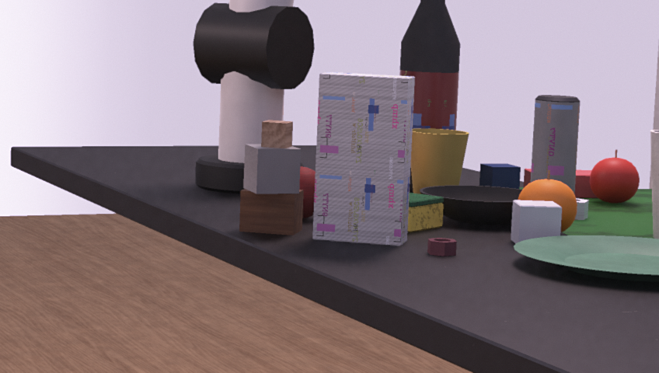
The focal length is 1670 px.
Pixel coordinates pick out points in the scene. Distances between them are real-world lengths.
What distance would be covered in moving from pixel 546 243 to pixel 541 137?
0.35 meters

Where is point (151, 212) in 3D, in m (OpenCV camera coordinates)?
(-0.201, 0.029, 1.887)

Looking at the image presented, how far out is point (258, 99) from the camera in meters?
2.02

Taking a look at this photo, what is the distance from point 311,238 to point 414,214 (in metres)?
0.13

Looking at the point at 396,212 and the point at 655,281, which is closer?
the point at 655,281

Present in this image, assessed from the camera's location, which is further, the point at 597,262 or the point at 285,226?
the point at 285,226

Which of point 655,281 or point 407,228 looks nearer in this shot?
point 655,281

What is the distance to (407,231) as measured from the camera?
68.71 inches

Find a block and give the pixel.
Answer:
(272,169)

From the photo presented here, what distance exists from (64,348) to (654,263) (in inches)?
105.17

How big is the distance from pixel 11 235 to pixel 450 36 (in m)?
3.88

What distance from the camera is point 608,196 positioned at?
80.57 inches

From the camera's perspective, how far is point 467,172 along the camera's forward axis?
7.717 feet

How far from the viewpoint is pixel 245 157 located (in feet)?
5.62

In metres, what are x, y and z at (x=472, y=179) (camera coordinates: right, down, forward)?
(0.194, -0.010, 2.267)

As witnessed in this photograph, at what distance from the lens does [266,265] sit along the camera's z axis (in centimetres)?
159.3

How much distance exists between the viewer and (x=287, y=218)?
5.556 feet

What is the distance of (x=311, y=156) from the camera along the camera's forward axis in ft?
8.12
